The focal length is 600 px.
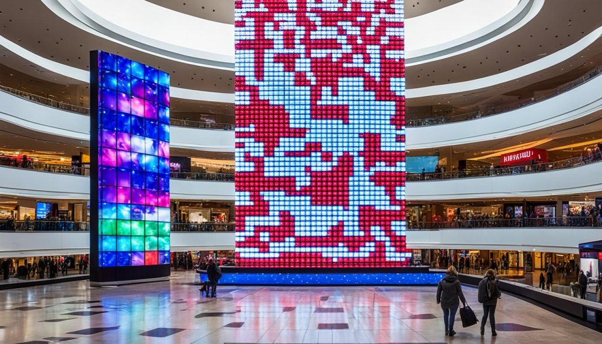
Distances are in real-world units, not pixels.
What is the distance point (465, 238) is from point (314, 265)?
1542 cm

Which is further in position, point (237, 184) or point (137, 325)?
point (237, 184)

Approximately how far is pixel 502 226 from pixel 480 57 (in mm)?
9753

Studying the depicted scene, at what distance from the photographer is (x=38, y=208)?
3725 centimetres

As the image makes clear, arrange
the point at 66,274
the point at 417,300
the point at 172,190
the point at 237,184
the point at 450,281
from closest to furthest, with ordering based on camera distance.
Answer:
1. the point at 450,281
2. the point at 417,300
3. the point at 237,184
4. the point at 66,274
5. the point at 172,190

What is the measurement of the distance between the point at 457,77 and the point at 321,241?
20.4 metres

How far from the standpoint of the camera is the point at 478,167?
4762 centimetres

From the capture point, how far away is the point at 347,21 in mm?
24969

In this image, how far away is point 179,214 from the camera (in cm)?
4609

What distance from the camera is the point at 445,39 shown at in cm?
3694

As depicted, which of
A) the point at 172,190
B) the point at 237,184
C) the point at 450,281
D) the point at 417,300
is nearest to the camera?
the point at 450,281

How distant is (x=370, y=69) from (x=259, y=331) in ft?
48.7

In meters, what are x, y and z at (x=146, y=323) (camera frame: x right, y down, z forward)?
(-3.65, 3.56, 14.03)

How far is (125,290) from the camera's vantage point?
76.0 ft

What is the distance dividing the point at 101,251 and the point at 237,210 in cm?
606

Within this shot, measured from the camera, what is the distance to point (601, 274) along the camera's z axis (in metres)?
19.1

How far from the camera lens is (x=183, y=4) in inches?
1219

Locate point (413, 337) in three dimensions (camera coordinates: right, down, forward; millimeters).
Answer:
(2215, 3261, 11711)

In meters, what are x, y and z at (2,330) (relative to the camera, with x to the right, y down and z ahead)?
(-6.63, 3.51, 13.20)

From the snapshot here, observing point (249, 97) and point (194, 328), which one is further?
point (249, 97)

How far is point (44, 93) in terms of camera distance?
3941 cm

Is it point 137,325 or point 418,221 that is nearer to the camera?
point 137,325

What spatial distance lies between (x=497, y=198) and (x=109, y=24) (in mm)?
24332
